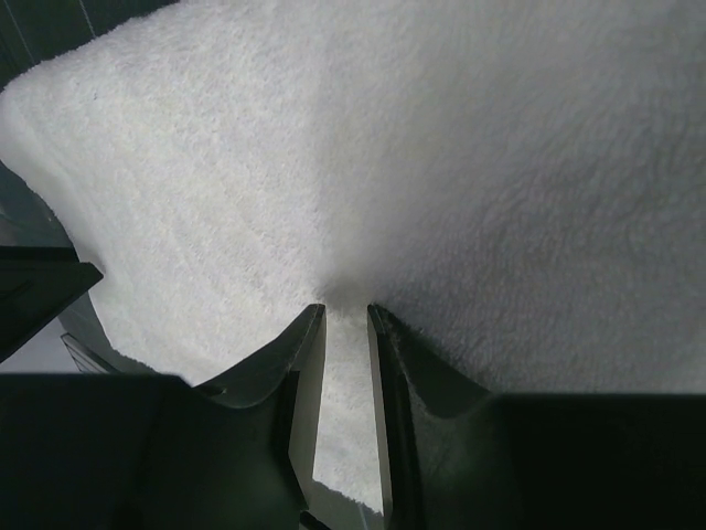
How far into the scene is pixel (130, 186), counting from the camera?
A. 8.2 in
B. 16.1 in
A. 8.2 in
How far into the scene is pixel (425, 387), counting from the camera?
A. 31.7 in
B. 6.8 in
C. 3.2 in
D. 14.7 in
C. 3.2 in
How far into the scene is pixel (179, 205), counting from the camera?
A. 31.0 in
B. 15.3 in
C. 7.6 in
C. 7.6 in
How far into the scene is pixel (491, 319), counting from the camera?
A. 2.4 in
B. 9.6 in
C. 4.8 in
C. 4.8 in
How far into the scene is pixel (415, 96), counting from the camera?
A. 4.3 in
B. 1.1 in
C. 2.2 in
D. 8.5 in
A. 4.3 in
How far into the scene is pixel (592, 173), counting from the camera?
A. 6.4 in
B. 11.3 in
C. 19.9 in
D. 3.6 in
D. 3.6 in
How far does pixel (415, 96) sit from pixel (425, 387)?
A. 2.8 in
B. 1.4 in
A. 2.8 in
